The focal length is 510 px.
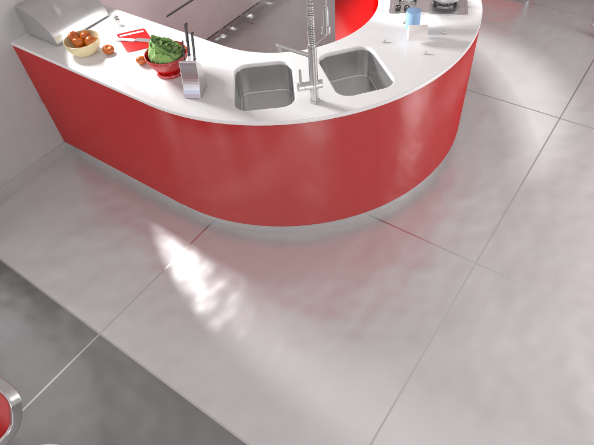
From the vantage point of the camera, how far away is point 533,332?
2.62 meters

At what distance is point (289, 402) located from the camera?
8.12 ft

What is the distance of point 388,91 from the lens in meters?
2.56

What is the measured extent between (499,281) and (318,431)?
1.28m

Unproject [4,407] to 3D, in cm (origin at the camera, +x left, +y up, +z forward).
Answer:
(98, -62, 171)

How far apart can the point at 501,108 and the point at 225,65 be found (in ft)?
6.97

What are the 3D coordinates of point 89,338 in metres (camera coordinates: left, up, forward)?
(1.12, -0.63, 2.78)

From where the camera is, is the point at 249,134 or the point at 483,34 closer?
the point at 249,134

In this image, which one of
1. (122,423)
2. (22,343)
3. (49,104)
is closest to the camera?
(122,423)

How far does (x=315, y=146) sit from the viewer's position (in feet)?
8.55

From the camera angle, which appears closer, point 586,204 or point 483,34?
point 586,204

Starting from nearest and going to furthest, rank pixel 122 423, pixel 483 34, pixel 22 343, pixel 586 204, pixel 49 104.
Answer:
1. pixel 122 423
2. pixel 22 343
3. pixel 586 204
4. pixel 49 104
5. pixel 483 34

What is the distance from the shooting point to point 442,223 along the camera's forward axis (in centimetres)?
312

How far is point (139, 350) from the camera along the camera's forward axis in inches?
107

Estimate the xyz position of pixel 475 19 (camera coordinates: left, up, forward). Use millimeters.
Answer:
(-1019, 1159, 2940)

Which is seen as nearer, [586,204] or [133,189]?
[586,204]

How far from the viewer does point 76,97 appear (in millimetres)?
3112

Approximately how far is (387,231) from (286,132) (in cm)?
97

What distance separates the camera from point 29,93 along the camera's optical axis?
338 centimetres

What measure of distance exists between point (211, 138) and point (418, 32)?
124 cm

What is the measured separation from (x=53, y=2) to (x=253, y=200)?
67.9 inches

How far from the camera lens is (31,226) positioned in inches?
131

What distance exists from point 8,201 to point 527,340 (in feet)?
11.0
